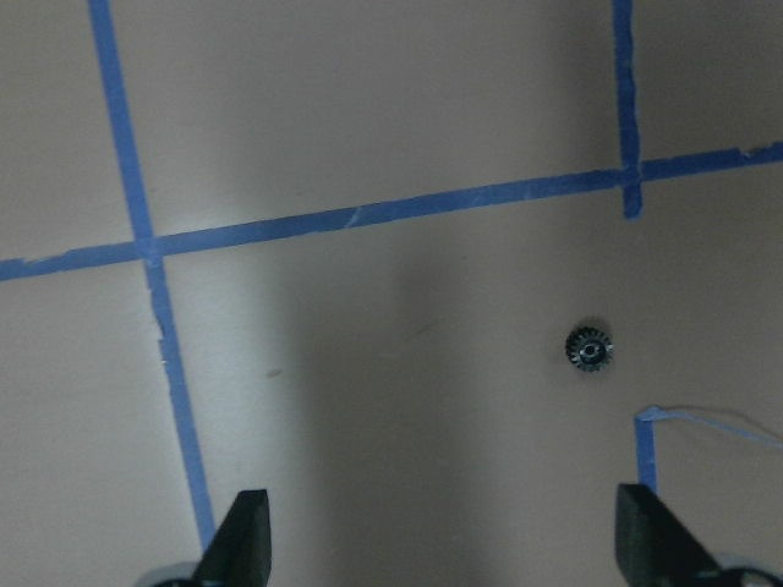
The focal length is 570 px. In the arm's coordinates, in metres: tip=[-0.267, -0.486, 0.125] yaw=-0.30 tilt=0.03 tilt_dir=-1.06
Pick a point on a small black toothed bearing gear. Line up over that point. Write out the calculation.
Small black toothed bearing gear: at (589, 345)
Going straight down, the gripper lands at: (415, 371)
Gap right in the picture ~ 0.089 m
Gap up in the picture ~ 0.012 m
Picture right, in the arm's axes = (cos(yaw), sin(yaw)) = (cos(-0.30), sin(-0.30)) = (0.955, -0.296)
Picture up, in the arm's axes = (-sin(yaw), cos(yaw)) = (0.296, 0.955)
Move = gap right * picture right + gap up * picture up = 0.089 * (0.955, -0.296) + 0.012 * (0.296, 0.955) = (0.089, -0.015) m
Goal = tip + move = (-0.267, -0.486) + (0.089, -0.015) = (-0.178, -0.501) m
Distance to move = sqrt(0.089**2 + (-0.015)**2) = 0.090 m
Lined up to begin with (within 0.02 m)? 0.090 >= 0.02, so no
